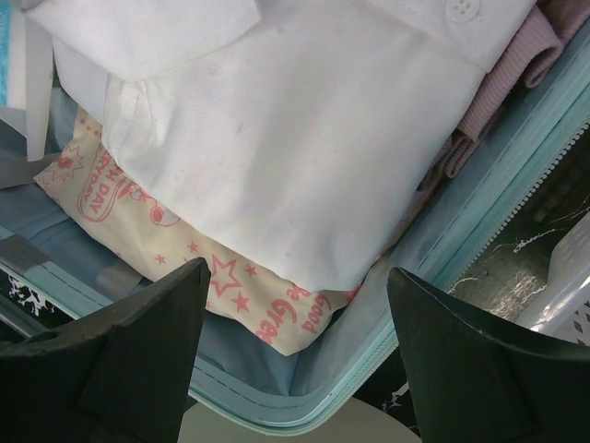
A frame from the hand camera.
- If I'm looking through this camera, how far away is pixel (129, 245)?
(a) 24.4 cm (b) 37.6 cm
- a
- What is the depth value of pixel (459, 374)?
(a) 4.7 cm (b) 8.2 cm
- b
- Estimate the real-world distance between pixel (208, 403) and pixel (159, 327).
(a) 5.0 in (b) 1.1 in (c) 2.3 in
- a
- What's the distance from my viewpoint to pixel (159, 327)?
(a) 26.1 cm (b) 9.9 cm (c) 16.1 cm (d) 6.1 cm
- b
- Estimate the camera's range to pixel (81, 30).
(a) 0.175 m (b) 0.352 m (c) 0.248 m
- a
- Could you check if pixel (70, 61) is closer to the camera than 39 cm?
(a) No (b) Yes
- b
